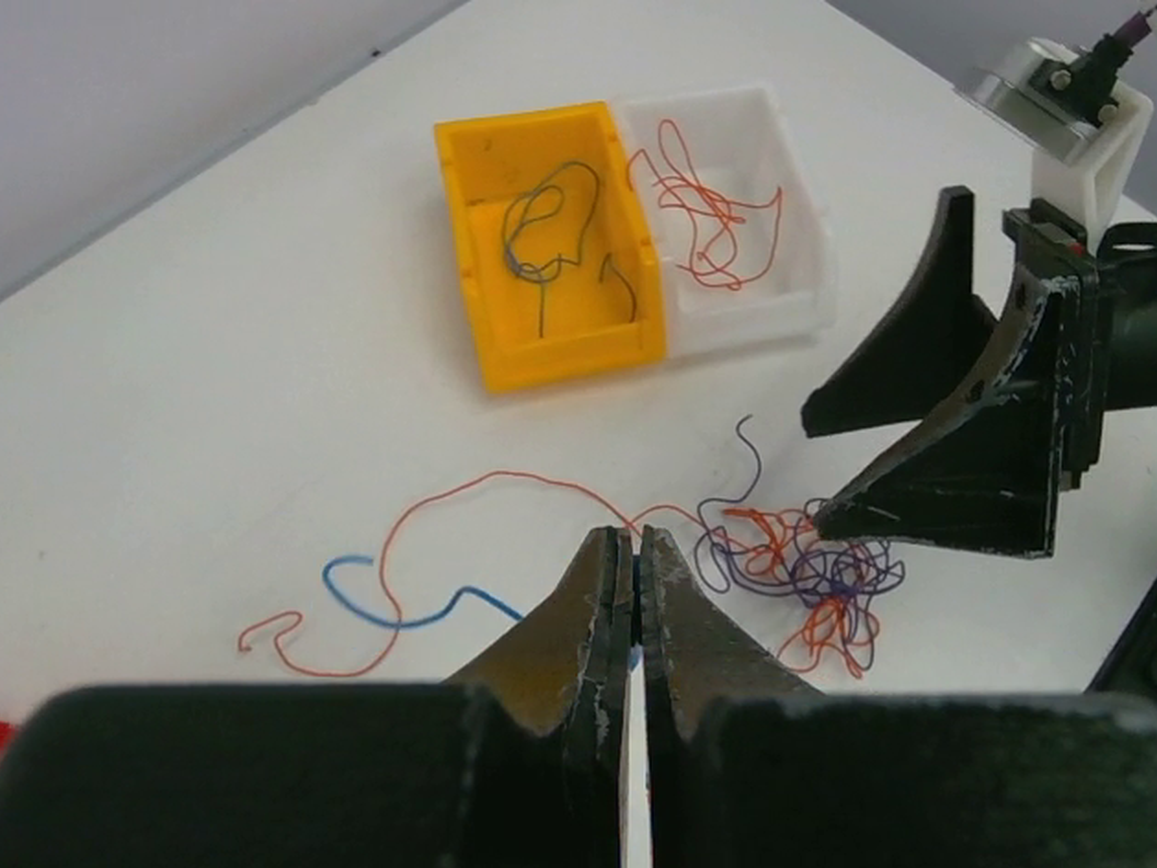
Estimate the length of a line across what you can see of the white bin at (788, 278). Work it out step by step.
Physical size ≈ 18.4 cm
Edge pixels: (702, 95), (758, 344)
Size in pixels = √((758 − 702)² + (344 − 95)²) = 255 px
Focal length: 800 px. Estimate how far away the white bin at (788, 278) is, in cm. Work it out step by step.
Distance from the camera = focal length × physical size / size in pixels = 800 × 18.4 / 255 = 57.7 cm
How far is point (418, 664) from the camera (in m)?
0.469
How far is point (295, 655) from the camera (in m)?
0.467
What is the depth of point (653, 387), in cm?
55.1
